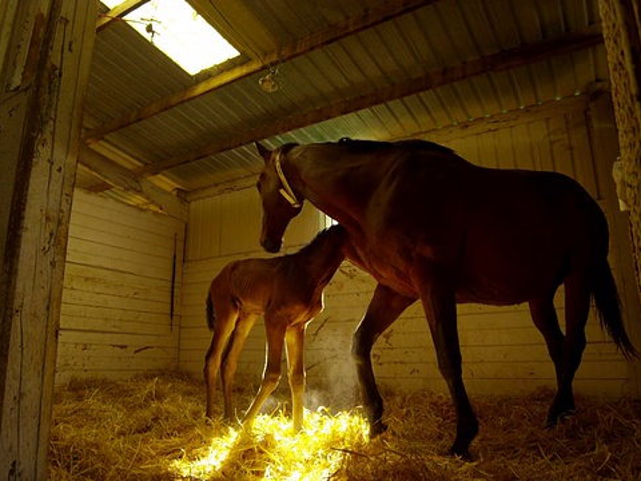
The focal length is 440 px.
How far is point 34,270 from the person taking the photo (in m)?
1.44

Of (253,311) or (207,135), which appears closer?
(253,311)

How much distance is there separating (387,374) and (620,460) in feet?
13.5

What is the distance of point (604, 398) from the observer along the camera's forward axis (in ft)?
16.0

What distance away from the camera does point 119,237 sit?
7635 millimetres

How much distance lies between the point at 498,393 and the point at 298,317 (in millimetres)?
3127

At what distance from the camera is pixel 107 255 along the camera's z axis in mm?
7387

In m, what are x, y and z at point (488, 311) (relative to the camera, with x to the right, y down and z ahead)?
(2.12, 0.91, 5.69)

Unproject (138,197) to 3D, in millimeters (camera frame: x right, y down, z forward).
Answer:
(-3304, -784, 7761)

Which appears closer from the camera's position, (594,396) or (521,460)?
(521,460)

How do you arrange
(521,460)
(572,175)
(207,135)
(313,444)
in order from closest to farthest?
1. (521,460)
2. (313,444)
3. (572,175)
4. (207,135)

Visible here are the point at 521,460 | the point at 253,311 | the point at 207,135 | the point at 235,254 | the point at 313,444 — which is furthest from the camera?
the point at 235,254

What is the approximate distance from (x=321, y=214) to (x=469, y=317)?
9.15ft

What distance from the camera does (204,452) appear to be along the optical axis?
2.79 m

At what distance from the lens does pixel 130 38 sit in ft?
15.5

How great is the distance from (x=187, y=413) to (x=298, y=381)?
1.45 metres

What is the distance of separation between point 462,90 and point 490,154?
1.03m

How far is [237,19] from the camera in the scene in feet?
14.5

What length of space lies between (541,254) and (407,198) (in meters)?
0.89

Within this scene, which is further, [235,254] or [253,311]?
[235,254]

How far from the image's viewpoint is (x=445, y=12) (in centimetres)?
436

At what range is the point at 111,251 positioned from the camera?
24.5ft

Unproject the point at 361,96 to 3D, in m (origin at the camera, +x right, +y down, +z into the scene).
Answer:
(0.49, -1.75, 5.38)
